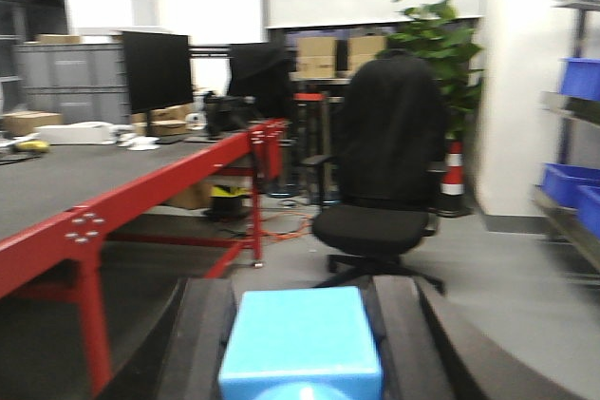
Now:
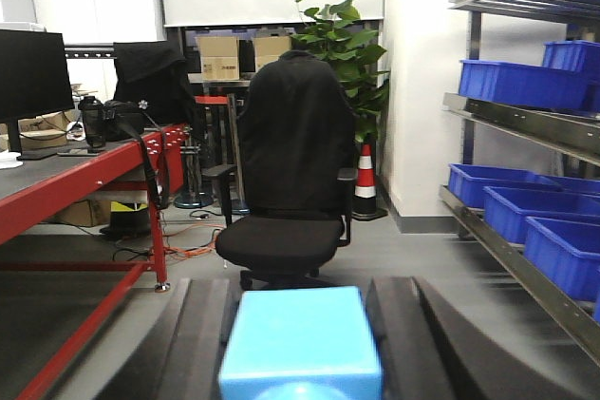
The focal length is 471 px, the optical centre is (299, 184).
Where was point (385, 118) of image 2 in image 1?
[477, 116]
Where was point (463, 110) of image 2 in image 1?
[563, 109]
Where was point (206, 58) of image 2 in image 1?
[304, 57]
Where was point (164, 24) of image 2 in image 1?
[266, 25]
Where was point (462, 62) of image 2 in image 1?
[564, 60]
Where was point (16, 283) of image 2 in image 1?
[134, 252]
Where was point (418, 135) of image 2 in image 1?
[511, 134]
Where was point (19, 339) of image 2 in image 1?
[141, 298]
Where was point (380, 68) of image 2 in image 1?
[474, 67]
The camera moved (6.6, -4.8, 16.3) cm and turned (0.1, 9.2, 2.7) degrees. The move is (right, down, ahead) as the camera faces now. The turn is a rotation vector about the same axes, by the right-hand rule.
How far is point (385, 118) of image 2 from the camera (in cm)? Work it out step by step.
Match in image 1: (477, 116)
Lens distortion: small
Corrected for the turn = (477, 116) rotated by (-0.1, -9.2, -2.7) degrees = (392, 114)
Disparity in x = 392 - 385 = 7 px, too small to triangulate
Depth ≈ 319.7 cm
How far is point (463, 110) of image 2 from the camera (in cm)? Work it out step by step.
Match in image 1: (563, 109)
Lens distortion: small
Corrected for the turn = (563, 109) rotated by (-0.1, -9.2, -2.7) degrees = (468, 105)
Disparity in x = 468 - 463 = 5 px, too small to triangulate
Depth ≈ 226.3 cm
